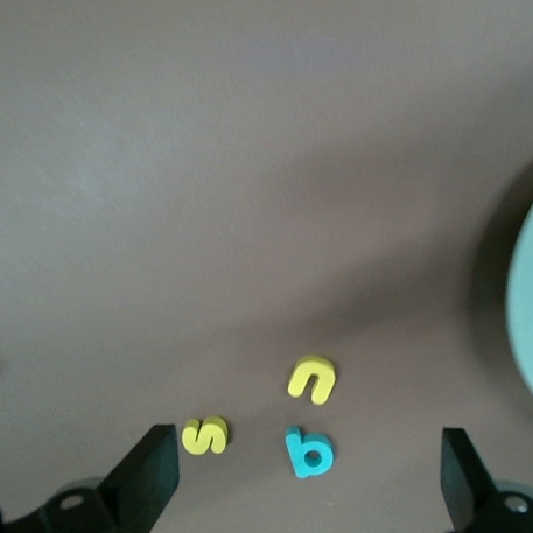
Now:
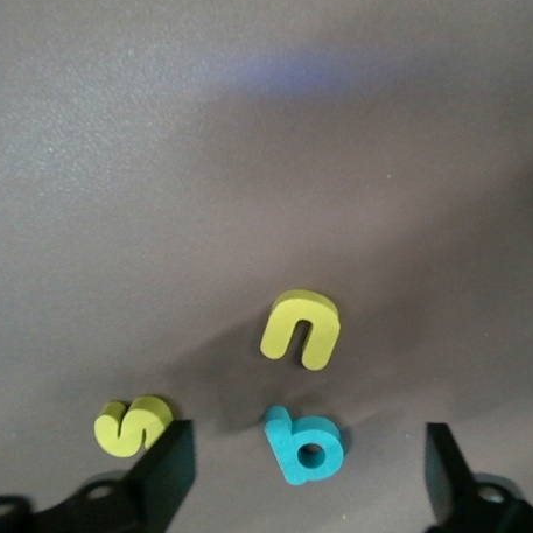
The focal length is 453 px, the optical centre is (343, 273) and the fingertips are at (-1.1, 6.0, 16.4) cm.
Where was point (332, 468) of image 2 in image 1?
[325, 467]
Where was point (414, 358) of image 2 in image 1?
[379, 400]
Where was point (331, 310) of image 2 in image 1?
[331, 369]
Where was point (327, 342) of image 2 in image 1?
[327, 388]
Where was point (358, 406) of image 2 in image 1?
[344, 429]
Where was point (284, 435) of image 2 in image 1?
[296, 444]
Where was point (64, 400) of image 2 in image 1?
[165, 416]
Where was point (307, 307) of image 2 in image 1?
[316, 366]
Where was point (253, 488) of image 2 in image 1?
[273, 479]
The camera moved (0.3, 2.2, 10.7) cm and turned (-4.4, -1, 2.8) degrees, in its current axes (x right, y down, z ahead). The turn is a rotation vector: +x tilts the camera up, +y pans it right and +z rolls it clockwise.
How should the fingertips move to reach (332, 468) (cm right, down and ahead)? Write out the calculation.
In image 1: (325, 467)
Lens distortion: small
Corrected for the turn = (325, 467) rotated by (4.4, 1, -2.8) degrees = (342, 427)
Shift in y = 427 - 468 = -41 px
Pixels from centre = 427 - 273 = 154 px
Depth = (focal length · move down - pixels from centre · move ahead) / shift = (453 · 2.2 - 154 · 10.7) / (-41) = (996.6 - 1647.8) / (-41) = -651.2 / (-41) = 15.9 cm
Right of the camera = (x - centre x) · depth / focal length = (332 - 343) · 15.9 / 453 = -0.4 cm
Down from the camera = (y - centre y) · depth / focal length = (468 - 273) · 15.9 / 453 = 6.8 cm
From the fingertips = (right, down, depth) - fingertips = (-0.4, 6.8, 15.9) - (-1.1, 6.0, 16.4) = (0.7, 0.8, -0.5) cm
Would the fingertips close on that exact spot? yes
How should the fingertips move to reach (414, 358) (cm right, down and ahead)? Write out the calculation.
In image 1: (379, 400)
Lens distortion: small
Corrected for the turn = (379, 400) rotated by (4.4, 1, -2.8) degrees = (391, 361)
Shift in x = 391 - 414 = -23 px
Pixels from centre = 391 - 343 = 48 px
Depth = (focal length · move right - pixels from centre · move ahead) / shift = (453 · 0.3 - 48 · 10.7) / (-23) = (135.9 - 513.6) / (-23) = -377.7 / (-23) = 16.4 cm
Right of the camera = (x - centre x) · depth / focal length = (414 - 343) · 16.4 / 453 = 2.6 cm
Down from the camera = (y - centre y) · depth / focal length = (358 - 273) · 16.4 / 453 = 3.1 cm
From the fingertips = (right, down, depth) - fingertips = (2.6, 3.1, 16.4) - (-1.1, 6.0, 16.4) = (3.7, -2.9, 0.0) cm
Would the fingertips close on that exact spot? no
